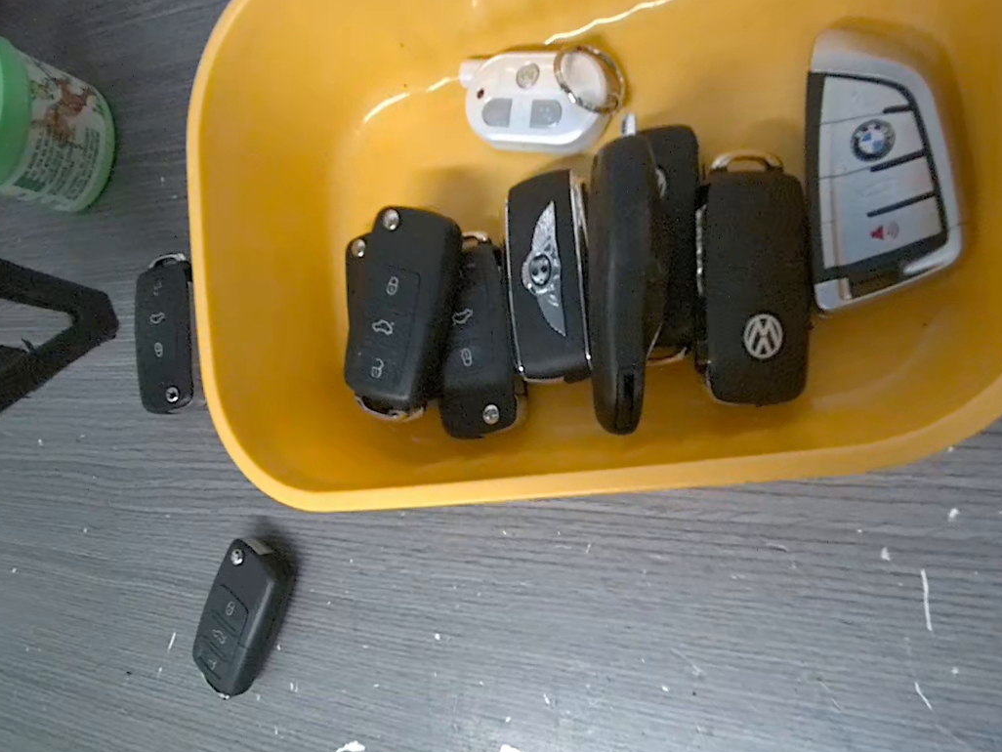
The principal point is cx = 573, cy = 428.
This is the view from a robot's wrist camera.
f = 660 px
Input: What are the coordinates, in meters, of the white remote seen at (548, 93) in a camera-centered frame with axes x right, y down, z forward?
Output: [-0.003, -0.108, 0.225]
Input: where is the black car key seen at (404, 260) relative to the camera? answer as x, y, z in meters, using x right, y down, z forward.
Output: [-0.052, -0.055, 0.226]
